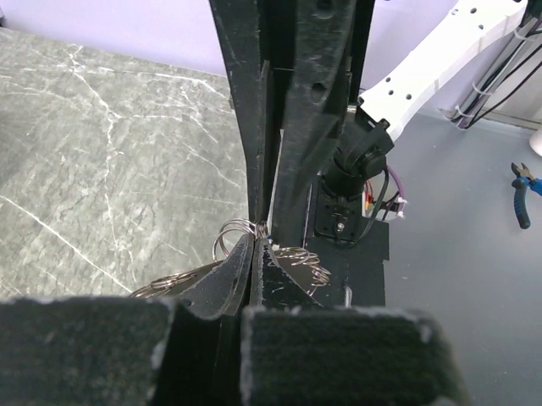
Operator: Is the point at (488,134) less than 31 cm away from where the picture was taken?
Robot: No.
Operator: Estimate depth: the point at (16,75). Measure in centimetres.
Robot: 60.6
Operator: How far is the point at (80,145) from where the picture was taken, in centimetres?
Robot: 52.8
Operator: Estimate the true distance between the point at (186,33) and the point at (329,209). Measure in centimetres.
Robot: 47.7
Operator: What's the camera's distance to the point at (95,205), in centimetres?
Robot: 46.9
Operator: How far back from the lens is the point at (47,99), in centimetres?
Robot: 57.9
